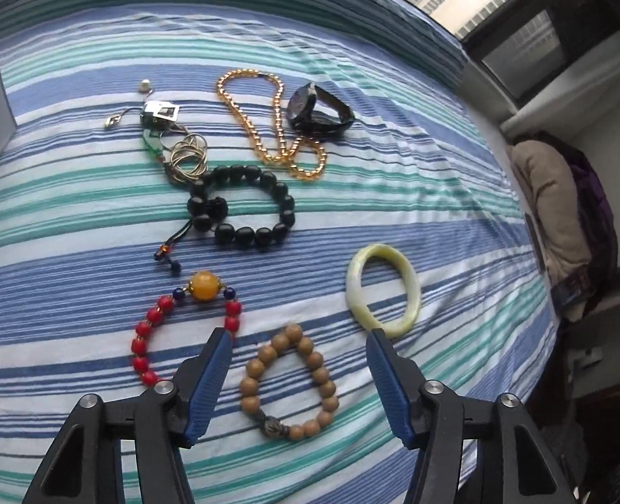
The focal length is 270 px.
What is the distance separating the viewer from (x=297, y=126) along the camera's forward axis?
9.45 inches

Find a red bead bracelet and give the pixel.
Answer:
[177, 324]

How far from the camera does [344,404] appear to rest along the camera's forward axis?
173mm

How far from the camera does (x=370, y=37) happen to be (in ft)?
1.436

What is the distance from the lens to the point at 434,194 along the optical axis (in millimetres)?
321

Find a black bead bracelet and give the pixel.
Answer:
(240, 207)

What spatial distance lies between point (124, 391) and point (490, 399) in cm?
38.4

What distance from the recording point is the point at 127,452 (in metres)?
0.100

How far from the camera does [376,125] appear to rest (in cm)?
31.3

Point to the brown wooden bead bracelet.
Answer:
(289, 390)

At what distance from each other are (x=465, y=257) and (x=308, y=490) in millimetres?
309

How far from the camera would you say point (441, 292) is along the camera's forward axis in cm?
26.0

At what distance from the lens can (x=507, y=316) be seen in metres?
0.329

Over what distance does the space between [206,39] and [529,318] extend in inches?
26.44

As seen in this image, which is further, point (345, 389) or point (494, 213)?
point (494, 213)

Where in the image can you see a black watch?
[321,110]

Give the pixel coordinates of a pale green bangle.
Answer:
(382, 289)

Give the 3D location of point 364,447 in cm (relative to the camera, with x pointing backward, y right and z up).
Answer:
(-16.8, 4.4, -15.0)

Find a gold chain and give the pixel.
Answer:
(274, 125)

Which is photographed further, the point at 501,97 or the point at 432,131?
the point at 501,97

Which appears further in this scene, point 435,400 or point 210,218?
point 210,218

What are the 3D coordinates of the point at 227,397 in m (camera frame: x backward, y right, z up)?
(-0.143, -0.049, -0.088)

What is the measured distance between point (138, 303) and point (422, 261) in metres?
0.253
